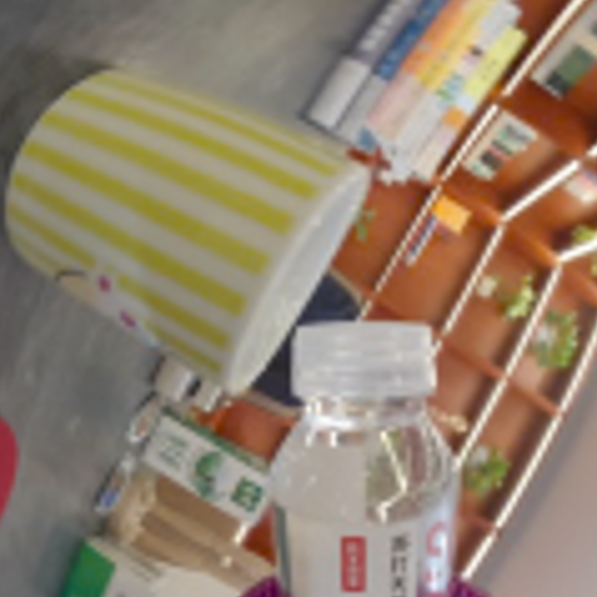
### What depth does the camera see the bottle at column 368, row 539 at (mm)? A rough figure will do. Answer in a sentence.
The z-distance from the camera to the bottle at column 368, row 539 is 82 millimetres.

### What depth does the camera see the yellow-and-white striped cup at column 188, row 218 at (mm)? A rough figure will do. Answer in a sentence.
The z-distance from the camera to the yellow-and-white striped cup at column 188, row 218 is 97 millimetres.

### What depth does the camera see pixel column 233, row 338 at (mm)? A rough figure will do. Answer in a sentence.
The z-distance from the camera to pixel column 233, row 338 is 99 millimetres.

